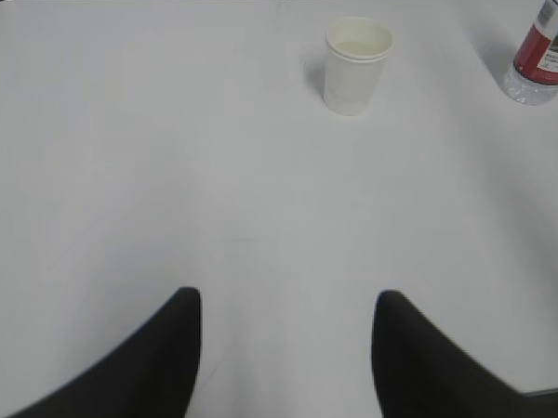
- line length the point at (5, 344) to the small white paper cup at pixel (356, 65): 38.2 centimeters
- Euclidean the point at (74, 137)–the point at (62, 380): 24.9 centimeters
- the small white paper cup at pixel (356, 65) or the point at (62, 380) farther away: the small white paper cup at pixel (356, 65)
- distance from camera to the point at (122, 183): 44.0 centimeters
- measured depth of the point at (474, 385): 7.9 centimeters
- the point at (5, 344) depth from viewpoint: 34.3 centimeters
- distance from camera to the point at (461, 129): 51.0 centimeters
